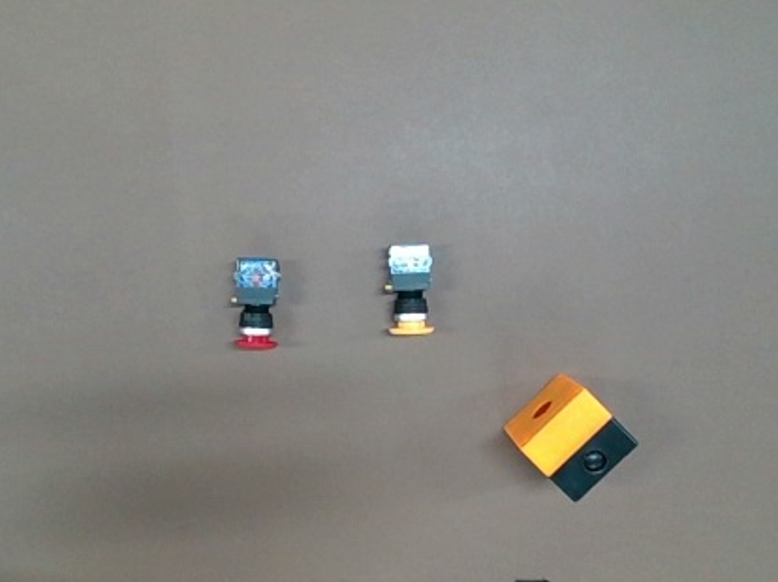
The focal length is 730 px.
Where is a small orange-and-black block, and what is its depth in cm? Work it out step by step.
Position in the image: (566, 432)
Opposite edges: (532, 398), (605, 471)
Span in pixels = sqrt((605 - 532)^2 + (471 - 398)^2) = 103 px
Physical span ≈ 8.8 cm
Depth = focal length * physical span / span in pixels = 730 * 8.8 / 103 = 62.4 cm
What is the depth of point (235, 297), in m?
0.648
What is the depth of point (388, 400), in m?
0.658
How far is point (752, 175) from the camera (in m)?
0.628
